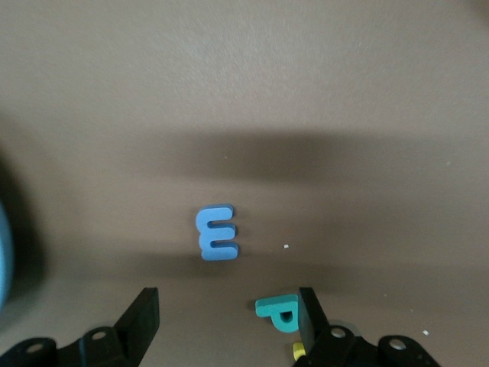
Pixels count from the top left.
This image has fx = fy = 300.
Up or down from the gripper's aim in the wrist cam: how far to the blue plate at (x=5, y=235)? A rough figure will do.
up: 3 centimeters
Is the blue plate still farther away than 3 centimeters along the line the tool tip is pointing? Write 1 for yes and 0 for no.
0
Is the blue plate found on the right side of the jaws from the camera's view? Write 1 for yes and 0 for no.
0
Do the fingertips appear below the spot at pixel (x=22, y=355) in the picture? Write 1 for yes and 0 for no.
0
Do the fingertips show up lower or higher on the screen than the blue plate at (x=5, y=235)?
lower
